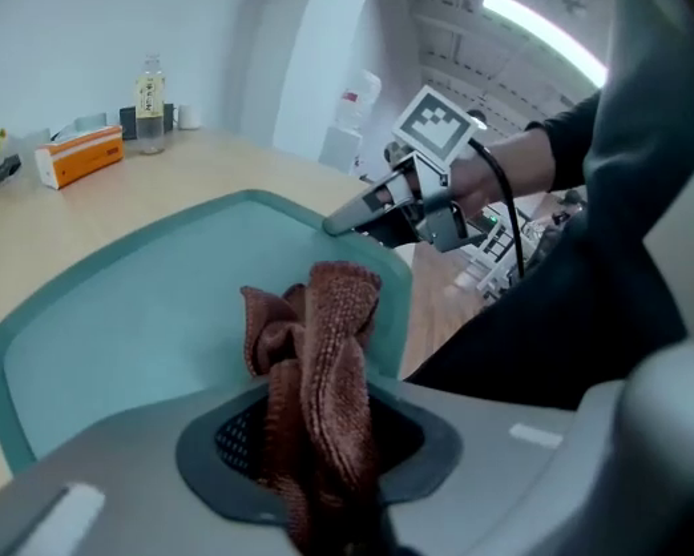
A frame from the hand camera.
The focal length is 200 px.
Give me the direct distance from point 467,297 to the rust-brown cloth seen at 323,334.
Around 228cm, point to point.
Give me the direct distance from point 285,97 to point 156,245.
Around 102cm, point to point.
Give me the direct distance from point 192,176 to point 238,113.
Around 91cm, point to point.
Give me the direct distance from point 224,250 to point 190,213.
Around 7cm, point to point.
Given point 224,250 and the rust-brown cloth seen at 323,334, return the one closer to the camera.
The rust-brown cloth seen at 323,334 is nearer.
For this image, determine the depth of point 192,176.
Roughly 25cm from the viewpoint.
